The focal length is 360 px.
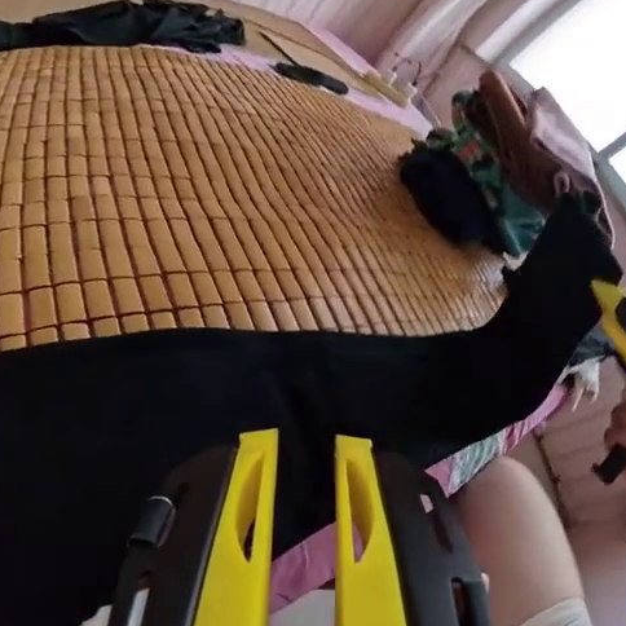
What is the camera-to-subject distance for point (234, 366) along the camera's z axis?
31.0 cm

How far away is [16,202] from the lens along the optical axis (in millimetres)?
319

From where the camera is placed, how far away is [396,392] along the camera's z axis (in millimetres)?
394

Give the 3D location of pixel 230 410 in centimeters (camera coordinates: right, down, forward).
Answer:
(-6.7, 7.7, 28.2)

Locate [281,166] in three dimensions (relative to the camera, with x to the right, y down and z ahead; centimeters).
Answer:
(-5.0, -24.7, 60.1)

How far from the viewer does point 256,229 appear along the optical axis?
0.471 meters

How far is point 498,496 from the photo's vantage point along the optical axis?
1.368 feet

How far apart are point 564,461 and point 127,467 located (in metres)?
2.277

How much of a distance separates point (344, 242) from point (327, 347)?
0.706 feet

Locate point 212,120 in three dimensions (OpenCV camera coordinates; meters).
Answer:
(-0.163, -0.337, 0.590)

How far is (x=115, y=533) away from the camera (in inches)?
7.32

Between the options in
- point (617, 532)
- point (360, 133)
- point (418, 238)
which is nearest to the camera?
point (418, 238)

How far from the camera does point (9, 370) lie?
0.708 ft

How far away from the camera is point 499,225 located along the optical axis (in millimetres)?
783

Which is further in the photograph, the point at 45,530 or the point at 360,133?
the point at 360,133

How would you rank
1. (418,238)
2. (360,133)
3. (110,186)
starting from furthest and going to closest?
(360,133), (418,238), (110,186)

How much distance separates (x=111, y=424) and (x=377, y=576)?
230 mm

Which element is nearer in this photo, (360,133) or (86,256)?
(86,256)

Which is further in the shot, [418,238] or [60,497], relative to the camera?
[418,238]

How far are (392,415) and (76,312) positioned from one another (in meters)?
0.325

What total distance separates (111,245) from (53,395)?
6.97 inches

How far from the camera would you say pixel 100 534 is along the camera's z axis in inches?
7.10

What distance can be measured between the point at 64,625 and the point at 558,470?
2.373m
